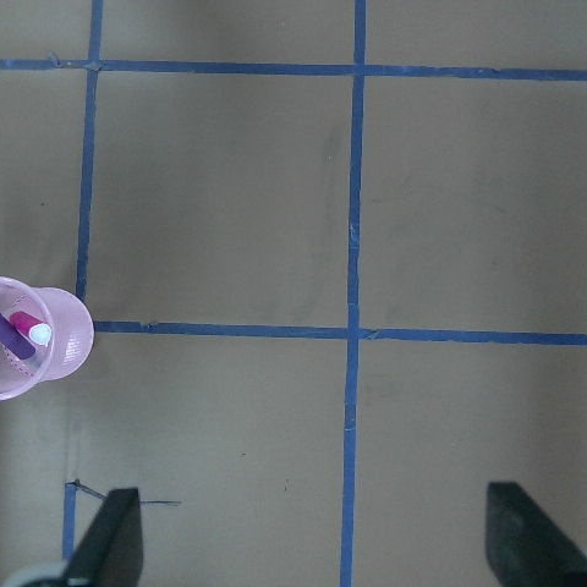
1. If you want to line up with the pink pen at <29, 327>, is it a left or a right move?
Left
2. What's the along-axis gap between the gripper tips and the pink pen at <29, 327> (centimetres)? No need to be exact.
About 27 centimetres
